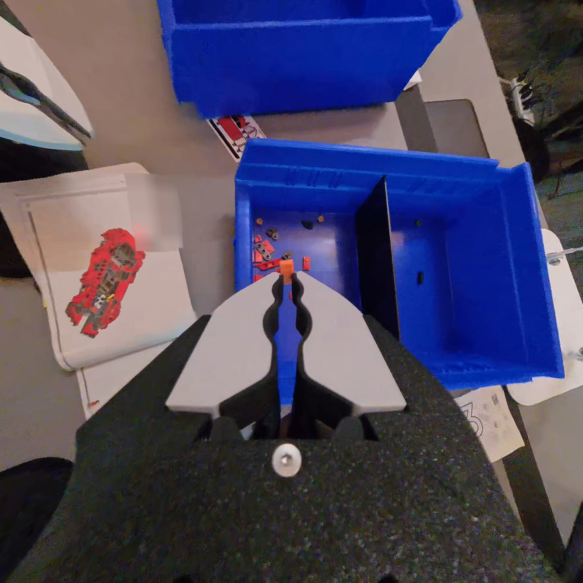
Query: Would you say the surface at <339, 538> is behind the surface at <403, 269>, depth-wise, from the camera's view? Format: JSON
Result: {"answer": false}
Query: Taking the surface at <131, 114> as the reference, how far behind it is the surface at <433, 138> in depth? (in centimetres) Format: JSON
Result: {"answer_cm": 6.7}
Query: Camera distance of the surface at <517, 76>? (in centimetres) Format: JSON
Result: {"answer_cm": 137.6}
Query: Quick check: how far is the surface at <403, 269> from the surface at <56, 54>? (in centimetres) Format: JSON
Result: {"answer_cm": 49.2}
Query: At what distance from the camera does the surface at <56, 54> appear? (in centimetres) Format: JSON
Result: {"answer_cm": 28.6}
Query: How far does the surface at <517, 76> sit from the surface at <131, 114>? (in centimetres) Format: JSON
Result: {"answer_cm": 207.7}
